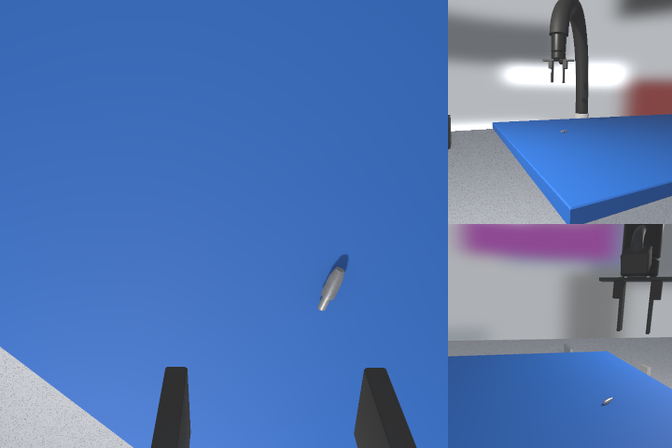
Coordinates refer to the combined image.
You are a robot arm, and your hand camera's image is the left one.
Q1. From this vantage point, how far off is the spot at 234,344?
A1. about 13.7 in

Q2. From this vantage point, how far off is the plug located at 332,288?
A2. about 12.4 in

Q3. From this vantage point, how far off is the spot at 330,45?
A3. about 10.3 in

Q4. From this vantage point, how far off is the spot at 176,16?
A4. about 10.1 in

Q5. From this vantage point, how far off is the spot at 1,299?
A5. about 13.2 in

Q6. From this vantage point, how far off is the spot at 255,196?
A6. about 11.8 in

